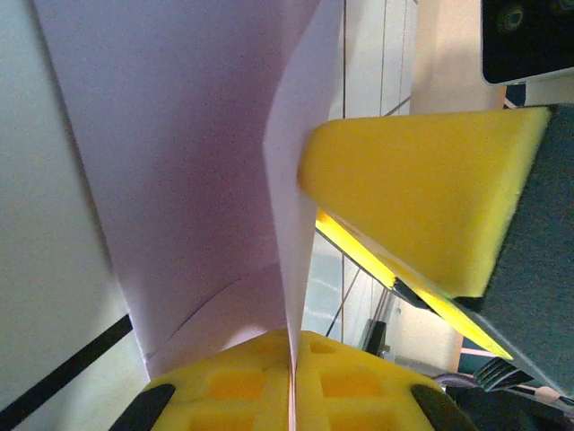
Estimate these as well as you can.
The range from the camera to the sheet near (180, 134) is 0.070 meters.
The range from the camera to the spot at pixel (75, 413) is 0.061 meters.
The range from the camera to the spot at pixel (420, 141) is 0.061 meters.
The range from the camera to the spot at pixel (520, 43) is 0.120 meters.
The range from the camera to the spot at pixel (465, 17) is 0.433 meters.
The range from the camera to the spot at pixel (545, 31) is 0.114 meters.
